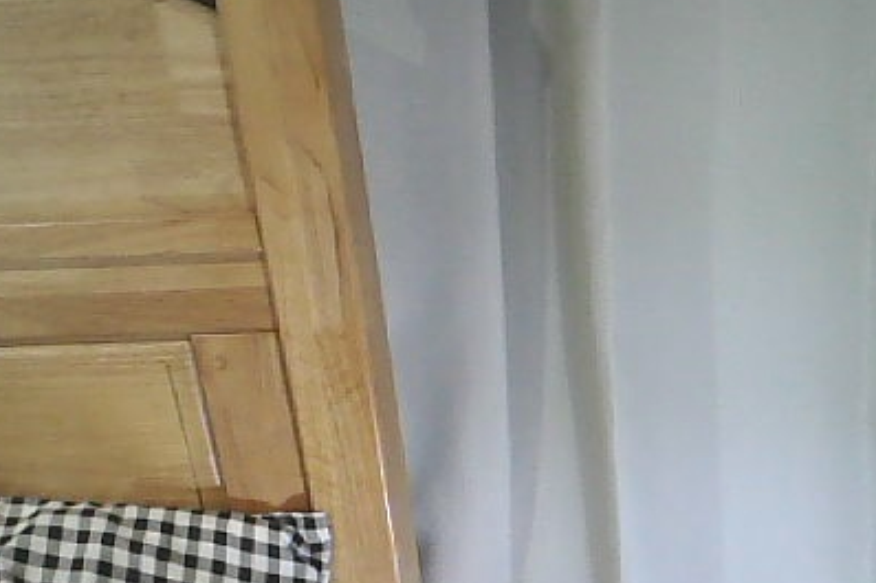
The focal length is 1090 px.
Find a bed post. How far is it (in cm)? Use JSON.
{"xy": [326, 372], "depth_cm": 77.8}
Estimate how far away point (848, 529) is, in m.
0.918
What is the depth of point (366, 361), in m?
0.775
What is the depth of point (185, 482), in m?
0.837
